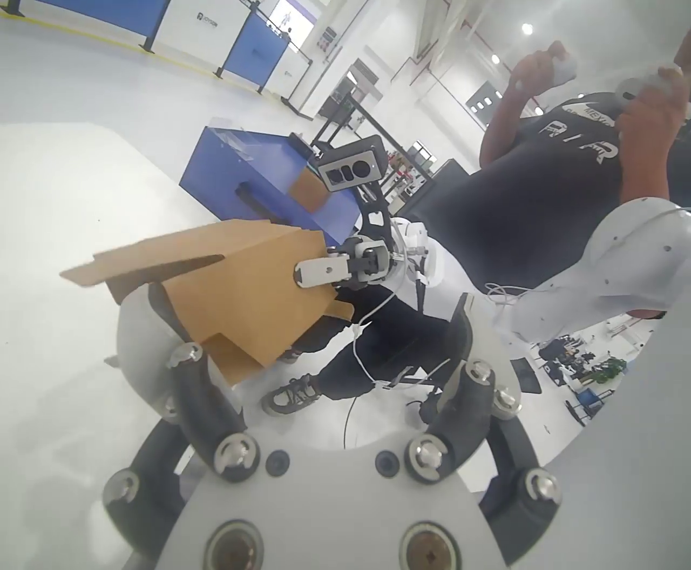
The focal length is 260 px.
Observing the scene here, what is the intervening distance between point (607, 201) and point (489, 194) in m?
0.22

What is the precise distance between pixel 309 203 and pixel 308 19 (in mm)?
6531

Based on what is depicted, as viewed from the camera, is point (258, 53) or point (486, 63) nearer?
point (258, 53)

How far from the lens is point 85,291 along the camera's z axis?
0.33 m

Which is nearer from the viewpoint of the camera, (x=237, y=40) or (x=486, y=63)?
(x=237, y=40)

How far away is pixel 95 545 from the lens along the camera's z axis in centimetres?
19.4

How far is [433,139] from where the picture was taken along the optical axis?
6.36m

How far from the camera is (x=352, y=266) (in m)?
0.23

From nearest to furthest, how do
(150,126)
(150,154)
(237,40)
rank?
1. (150,154)
2. (150,126)
3. (237,40)

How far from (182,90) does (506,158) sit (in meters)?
3.51

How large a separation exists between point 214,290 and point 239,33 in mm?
5197

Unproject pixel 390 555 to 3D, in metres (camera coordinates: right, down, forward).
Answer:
(0.010, 0.051, 0.046)

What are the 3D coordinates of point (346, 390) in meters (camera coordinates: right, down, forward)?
(0.041, 0.396, 0.965)

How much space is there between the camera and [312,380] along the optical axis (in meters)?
1.13

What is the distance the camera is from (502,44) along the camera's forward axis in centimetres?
526.3

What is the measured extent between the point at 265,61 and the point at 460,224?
17.961 feet

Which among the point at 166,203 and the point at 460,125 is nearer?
the point at 166,203

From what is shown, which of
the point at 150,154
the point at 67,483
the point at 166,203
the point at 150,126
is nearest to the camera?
the point at 67,483

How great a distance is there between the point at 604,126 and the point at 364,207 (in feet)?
2.18

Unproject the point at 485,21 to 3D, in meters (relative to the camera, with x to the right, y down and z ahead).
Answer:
(3.235, -5.690, 5.050)

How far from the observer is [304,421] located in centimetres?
118.8

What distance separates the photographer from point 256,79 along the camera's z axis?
175.42 inches

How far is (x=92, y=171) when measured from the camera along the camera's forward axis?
1.480 feet
